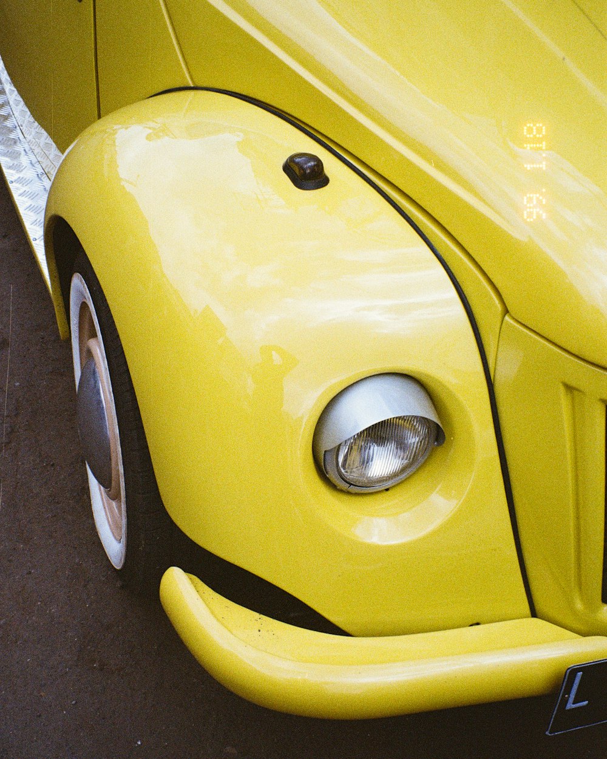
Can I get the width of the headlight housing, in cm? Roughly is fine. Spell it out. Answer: Eighteen centimetres
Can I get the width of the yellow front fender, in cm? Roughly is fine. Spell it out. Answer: Forty-nine centimetres
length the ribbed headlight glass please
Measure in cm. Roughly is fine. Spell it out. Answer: Fifteen centimetres
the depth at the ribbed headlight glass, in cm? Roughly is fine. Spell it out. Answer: One hundred fifty-three centimetres
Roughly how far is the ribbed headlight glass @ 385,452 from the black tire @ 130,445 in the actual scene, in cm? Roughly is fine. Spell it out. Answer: Forty-two centimetres
